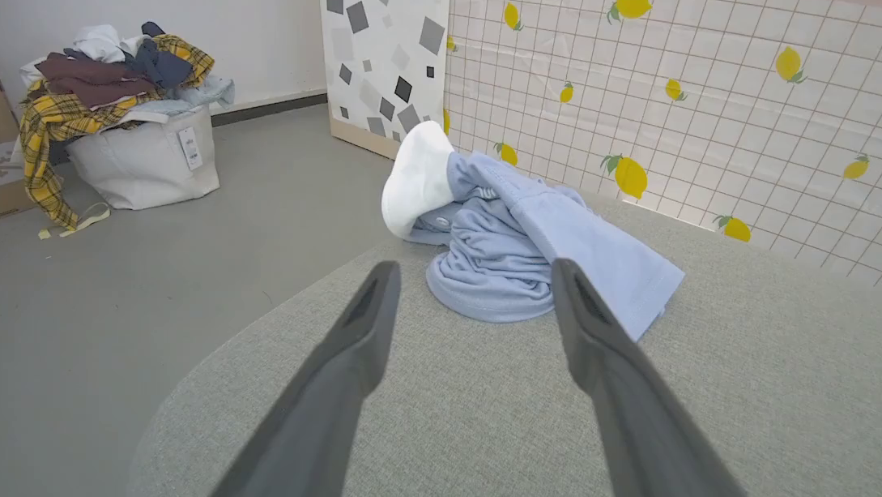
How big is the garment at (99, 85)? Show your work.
True size ≈ 21.5 cm
Edge pixels: (44, 75), (142, 93)
Size in the image = √((142 − 44)² + (93 − 75)²) = 100 px
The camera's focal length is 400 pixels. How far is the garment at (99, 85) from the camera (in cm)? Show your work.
Distance = focal length × true size ÷ size in the image = 400 × 21.5 ÷ 100 = 86.0 cm
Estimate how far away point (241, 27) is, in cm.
156.3
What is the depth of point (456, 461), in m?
0.216
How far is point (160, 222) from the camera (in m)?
1.065
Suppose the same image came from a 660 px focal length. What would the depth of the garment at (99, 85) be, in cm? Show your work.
Distance = focal length × true size ÷ size in the image = 660 × 21.5 ÷ 100 = 141.9 cm
